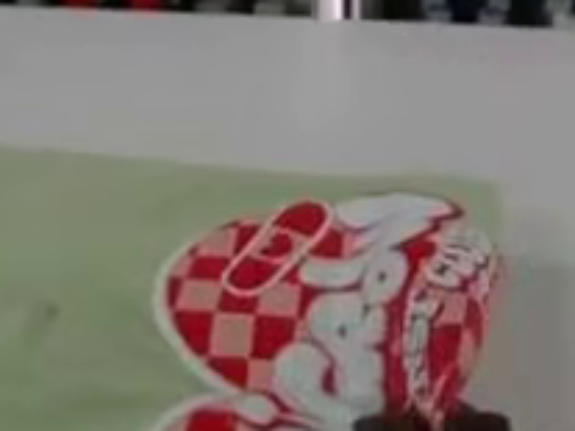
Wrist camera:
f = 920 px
How far into the scene is pixel column 154, row 240, counting from the camera? [centimeters]
approximately 32.4 cm
Please identify which of pixel column 9, row 129 and pixel column 523, row 262 is nearest the camera.
pixel column 523, row 262
Say how far pixel column 79, row 346 is from pixel column 179, row 176. [centimeters]
approximately 8.9 cm
In this picture, how far from the camera is pixel column 365, row 76? [centimeters]
approximately 43.9 cm
Determine the distance from pixel column 515, row 293 to pixel column 365, row 76. [centimeters]
approximately 17.0 cm
Camera distance of pixel column 79, row 346? [centimeters]
approximately 28.5 cm
Quick one: pixel column 179, row 176 or pixel column 515, row 293, which is farther out from the camera?
pixel column 179, row 176
